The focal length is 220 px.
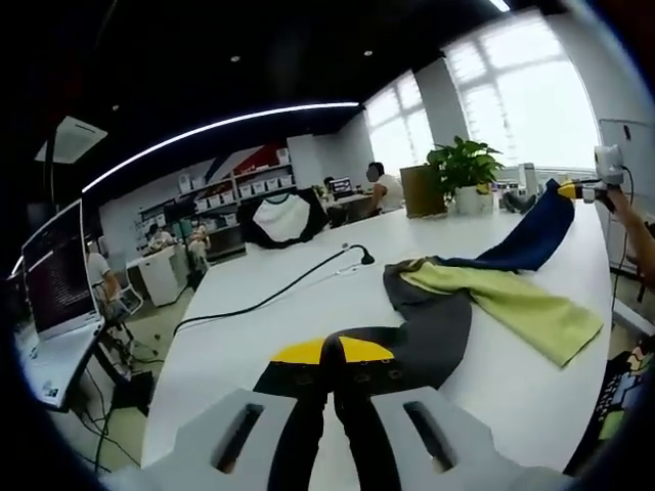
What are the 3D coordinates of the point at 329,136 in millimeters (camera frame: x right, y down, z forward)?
(-162, -2807, 5194)

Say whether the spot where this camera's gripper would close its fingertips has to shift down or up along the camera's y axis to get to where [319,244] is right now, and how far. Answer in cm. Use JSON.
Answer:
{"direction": "up", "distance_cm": 4.3}

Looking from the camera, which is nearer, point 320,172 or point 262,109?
point 262,109

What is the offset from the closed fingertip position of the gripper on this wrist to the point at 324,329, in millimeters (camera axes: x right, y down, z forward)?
(-14, 93, 213)

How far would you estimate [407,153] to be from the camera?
3.316m

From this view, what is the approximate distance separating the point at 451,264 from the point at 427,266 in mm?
64

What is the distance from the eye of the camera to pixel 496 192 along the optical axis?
83.3cm

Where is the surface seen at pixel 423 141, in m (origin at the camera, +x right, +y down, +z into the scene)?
(1.367, -1.576, 2.887)

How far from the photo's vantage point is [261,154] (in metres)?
4.739

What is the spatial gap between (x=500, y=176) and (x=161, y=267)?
4.618m

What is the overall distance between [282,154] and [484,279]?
5297mm

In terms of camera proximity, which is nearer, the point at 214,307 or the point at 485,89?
the point at 214,307

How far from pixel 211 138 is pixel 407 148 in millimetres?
4139

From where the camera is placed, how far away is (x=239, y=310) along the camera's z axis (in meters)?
0.456

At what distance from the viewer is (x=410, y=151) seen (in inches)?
126.70

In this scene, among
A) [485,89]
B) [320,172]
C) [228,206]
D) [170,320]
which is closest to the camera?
[485,89]

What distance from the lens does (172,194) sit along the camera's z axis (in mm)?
3999

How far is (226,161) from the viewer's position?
4504 mm

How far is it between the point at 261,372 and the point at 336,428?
143 mm

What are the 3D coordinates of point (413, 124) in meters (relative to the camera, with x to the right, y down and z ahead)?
(1.264, -1.907, 2.917)

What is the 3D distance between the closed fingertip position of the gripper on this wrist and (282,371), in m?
0.054

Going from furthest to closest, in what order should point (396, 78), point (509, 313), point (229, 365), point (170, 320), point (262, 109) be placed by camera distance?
1. point (262, 109)
2. point (396, 78)
3. point (170, 320)
4. point (229, 365)
5. point (509, 313)

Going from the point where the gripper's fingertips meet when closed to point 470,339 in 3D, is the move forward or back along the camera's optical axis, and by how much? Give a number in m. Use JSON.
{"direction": "forward", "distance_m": 0.103}

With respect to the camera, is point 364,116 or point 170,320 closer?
point 170,320

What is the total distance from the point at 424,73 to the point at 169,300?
4987mm

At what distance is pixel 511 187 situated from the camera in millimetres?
781

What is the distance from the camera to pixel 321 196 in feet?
10.974
